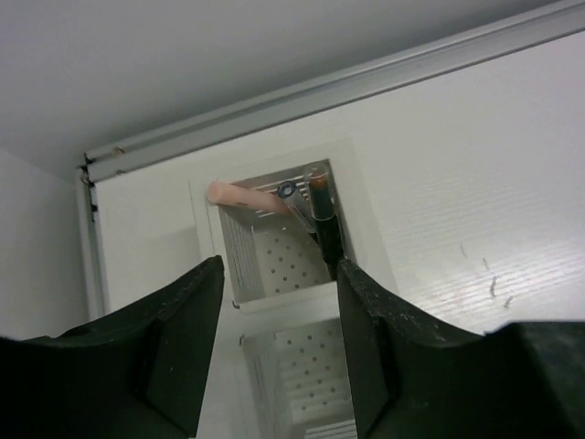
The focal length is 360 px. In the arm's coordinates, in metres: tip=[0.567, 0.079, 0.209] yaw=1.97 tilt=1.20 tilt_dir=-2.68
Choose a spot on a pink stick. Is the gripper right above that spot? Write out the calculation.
Pink stick: at (242, 196)
Spot straight below the gripper: (300, 284)
Offset right in the picture ≈ -0.036 m
Offset up in the picture ≈ 0.055 m
Picture right, in the arm's axes = (cos(yaw), sin(yaw)) = (cos(1.97), sin(1.97)) = (-0.389, 0.921)
Picture up, in the arm's axes = (-sin(yaw), cos(yaw)) = (-0.921, -0.389)
Move = offset right · picture right + offset up · picture up = -0.036 · (-0.389, 0.921) + 0.055 · (-0.921, -0.389) = (-0.037, -0.055) m
Target = tip + move = (0.567, 0.079) + (-0.037, -0.055) = (0.530, 0.024) m
Length of the move = √((-0.037)² + (-0.055)²) = 0.066 m
Lined up (within 0.02 m)? 0.066 ≥ 0.02, so no
